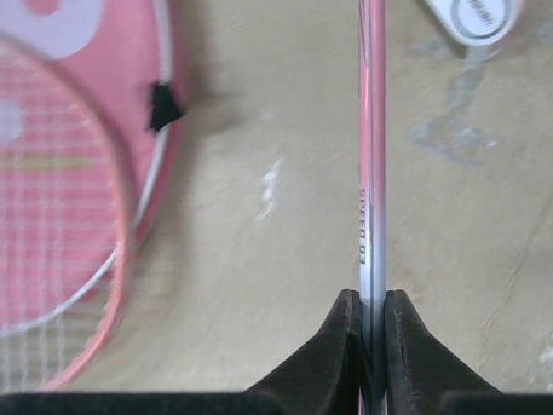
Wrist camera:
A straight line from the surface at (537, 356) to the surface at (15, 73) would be 0.267 m long.
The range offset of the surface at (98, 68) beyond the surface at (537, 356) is 0.040 m.
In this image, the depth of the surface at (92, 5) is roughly 0.249 m.
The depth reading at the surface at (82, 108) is 0.253 m.
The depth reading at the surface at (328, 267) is 0.240 m.
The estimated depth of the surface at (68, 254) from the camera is 0.260 m.
